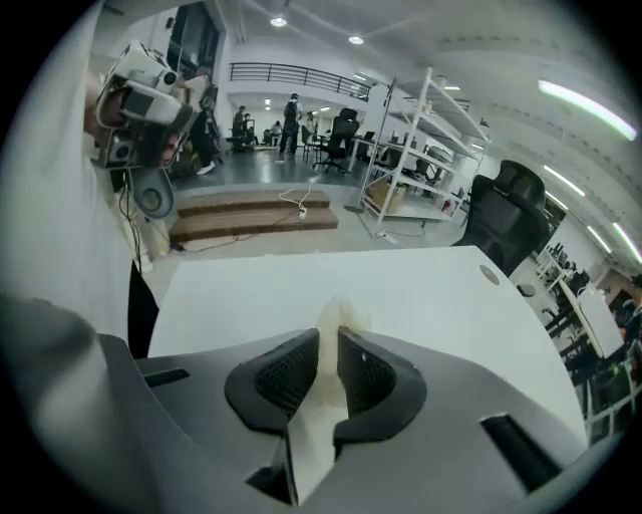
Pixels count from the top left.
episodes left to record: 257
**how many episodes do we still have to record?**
257 episodes

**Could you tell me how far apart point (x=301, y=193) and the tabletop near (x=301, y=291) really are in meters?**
1.94

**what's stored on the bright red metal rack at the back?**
The rack is white, not red.

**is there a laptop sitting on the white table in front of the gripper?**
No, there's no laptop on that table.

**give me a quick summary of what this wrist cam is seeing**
A gripper with black textured jaws is over a white table in a large open workspace, with wooden steps, a white metal rack, office chairs and a few people in the background.

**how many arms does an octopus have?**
Eight

